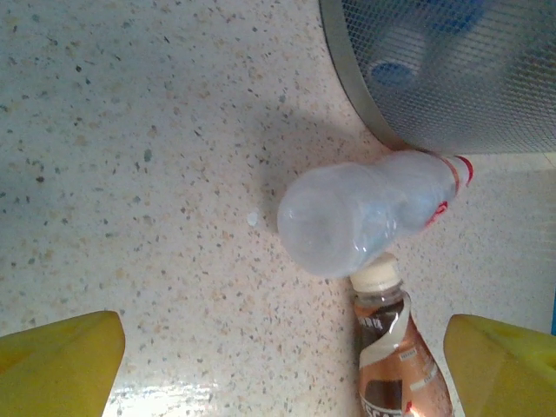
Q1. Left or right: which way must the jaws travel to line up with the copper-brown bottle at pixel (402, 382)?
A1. right

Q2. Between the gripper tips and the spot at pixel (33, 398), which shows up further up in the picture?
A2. the gripper tips

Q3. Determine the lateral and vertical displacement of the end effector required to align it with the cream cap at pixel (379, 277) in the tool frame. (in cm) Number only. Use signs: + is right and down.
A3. [6.0, 6.2]

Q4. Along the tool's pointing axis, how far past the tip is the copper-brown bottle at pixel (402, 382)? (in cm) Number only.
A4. 6.9

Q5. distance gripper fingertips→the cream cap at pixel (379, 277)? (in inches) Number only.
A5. 5.3

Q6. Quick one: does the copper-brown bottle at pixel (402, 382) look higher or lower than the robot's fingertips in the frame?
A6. lower

